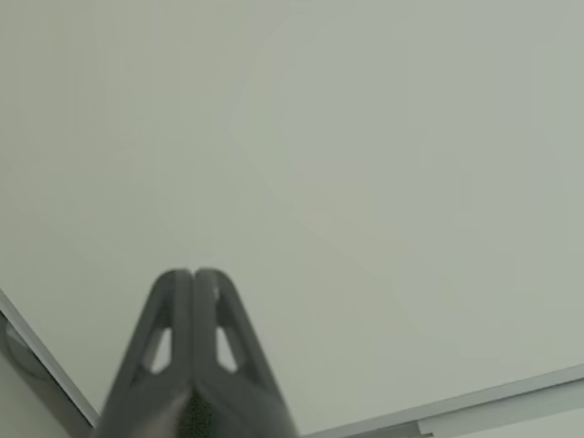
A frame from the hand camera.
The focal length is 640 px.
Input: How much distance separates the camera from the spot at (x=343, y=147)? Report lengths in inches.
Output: 26.9 in
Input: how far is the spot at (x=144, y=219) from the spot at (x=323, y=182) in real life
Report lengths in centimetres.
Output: 20.6 cm
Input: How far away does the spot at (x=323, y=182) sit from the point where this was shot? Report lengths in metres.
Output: 0.703 m
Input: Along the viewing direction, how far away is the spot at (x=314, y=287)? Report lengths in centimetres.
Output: 77.3 cm
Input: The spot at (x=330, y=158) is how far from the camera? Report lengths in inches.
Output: 27.1 in
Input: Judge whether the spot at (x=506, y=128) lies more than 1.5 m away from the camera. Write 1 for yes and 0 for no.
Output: 0
